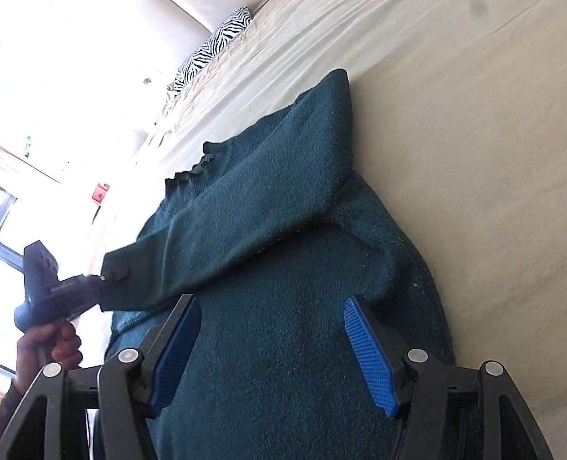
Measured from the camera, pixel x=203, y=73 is 117.9 centimeters away.
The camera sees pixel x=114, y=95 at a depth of 179.8 centimeters.
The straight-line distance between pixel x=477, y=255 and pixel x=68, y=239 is 303.4 centimeters.
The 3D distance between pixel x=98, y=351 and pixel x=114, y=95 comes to 216.7 centimeters.
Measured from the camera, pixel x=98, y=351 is 42.4 centimeters away.
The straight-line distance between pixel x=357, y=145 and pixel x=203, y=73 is 127.7 centimeters.
